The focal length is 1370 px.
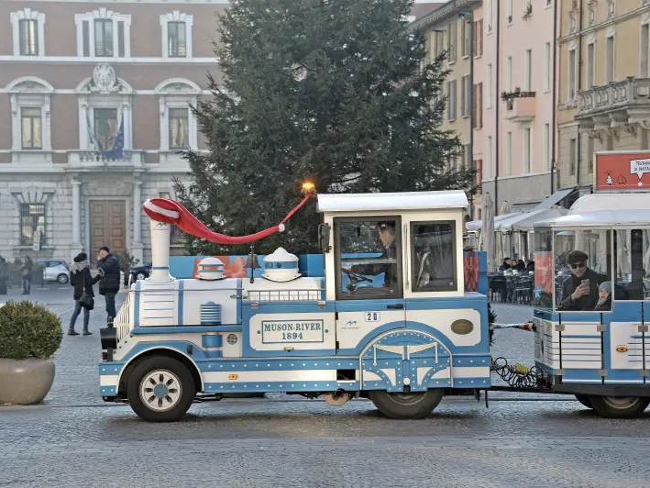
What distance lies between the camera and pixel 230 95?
27.7 meters

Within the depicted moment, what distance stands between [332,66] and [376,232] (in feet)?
41.2

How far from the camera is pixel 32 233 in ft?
239

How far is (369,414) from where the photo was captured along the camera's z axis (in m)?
14.1

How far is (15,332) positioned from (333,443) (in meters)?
4.76

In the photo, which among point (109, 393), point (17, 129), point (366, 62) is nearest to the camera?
point (109, 393)

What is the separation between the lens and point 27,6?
72.3 m

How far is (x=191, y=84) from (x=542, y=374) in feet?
202

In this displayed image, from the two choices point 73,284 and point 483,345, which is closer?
point 483,345

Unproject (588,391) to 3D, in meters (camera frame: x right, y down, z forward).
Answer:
(2.62, 1.47, 13.68)

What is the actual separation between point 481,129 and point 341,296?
5328cm

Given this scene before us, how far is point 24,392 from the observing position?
15.1m

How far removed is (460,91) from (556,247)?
5680cm

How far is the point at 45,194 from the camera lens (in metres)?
72.8

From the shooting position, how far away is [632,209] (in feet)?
46.3

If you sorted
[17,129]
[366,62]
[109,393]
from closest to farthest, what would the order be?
[109,393]
[366,62]
[17,129]

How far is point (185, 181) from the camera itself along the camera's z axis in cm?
7063

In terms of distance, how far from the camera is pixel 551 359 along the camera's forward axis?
13862mm

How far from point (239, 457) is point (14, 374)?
4.76 m

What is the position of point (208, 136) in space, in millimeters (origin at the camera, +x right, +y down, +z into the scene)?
(-2288, -2117, 26921)

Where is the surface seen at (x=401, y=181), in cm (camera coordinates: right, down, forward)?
(145, -119, 2607)

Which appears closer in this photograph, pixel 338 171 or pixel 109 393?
pixel 109 393
